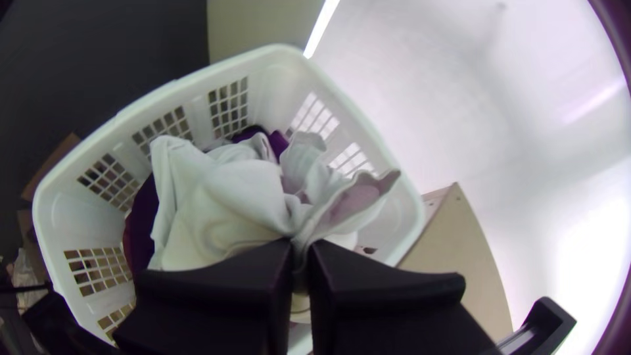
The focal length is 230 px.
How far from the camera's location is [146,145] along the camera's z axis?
1.056 feet

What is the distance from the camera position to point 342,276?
0.053m

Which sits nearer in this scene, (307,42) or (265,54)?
(265,54)

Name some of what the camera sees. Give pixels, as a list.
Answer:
- white shirt [217, 198]

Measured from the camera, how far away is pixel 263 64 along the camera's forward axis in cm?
36.1

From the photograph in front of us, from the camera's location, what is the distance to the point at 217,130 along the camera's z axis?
1.473ft

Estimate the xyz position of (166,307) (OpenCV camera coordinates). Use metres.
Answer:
(-0.029, 0.028, 0.038)

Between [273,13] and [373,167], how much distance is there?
0.469 m

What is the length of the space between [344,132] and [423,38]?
0.736 ft

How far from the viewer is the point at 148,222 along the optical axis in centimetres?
36.5

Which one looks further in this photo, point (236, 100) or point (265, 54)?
point (236, 100)

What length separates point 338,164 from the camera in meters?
0.436

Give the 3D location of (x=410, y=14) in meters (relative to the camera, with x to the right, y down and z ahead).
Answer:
(0.181, -0.274, 0.262)

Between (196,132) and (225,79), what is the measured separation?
0.129 metres

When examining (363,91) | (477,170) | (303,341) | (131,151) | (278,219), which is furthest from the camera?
(363,91)

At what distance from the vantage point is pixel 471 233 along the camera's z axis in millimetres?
346

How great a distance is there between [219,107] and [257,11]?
357 millimetres

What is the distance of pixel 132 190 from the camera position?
0.376 meters
